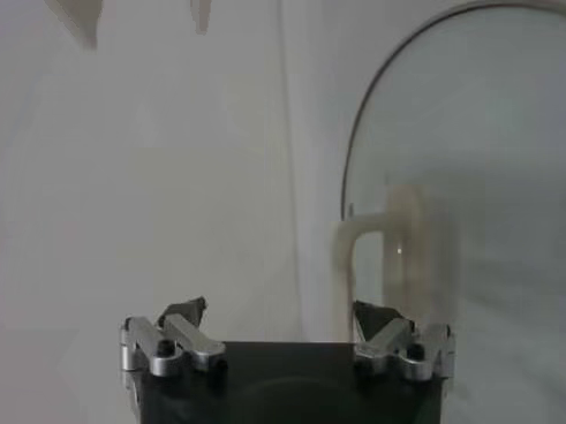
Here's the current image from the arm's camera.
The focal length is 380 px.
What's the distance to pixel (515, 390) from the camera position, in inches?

7.6 in

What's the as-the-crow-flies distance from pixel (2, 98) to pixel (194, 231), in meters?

0.278 m

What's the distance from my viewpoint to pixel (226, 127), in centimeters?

50.2 cm

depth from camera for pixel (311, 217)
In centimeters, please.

47.4 cm

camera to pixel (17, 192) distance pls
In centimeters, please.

45.4 cm

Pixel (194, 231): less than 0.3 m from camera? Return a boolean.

False

